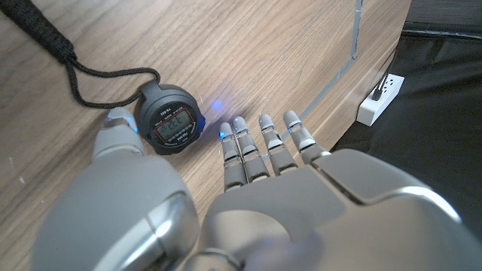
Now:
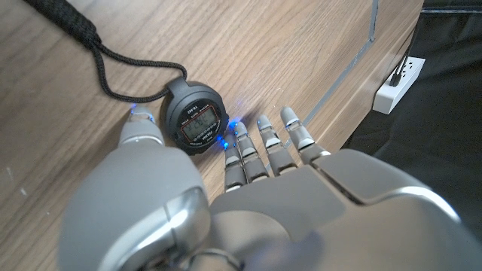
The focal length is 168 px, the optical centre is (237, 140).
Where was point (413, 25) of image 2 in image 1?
[394, 46]
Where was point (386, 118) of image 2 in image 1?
[368, 130]
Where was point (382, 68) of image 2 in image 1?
[365, 82]
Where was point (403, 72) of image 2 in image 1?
[384, 88]
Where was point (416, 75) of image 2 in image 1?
[396, 92]
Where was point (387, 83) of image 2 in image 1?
[370, 97]
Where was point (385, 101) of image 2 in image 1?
[368, 113]
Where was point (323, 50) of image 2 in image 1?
[307, 65]
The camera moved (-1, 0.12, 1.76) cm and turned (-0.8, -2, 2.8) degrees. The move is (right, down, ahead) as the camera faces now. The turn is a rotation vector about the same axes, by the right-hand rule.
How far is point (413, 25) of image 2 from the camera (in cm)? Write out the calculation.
Match in image 1: (394, 46)
Lens distortion: small, but non-square pixels can throw off triangulation
Estimated depth: about 41.2 cm
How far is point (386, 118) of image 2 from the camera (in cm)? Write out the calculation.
Match in image 1: (368, 130)
Lens distortion: small
Corrected for the turn = (368, 130) rotated by (0.8, 2, -2.8) degrees = (377, 121)
Shift in x = 377 - 386 = -9 px, too small to triangulate
Estimated depth: about 47.1 cm
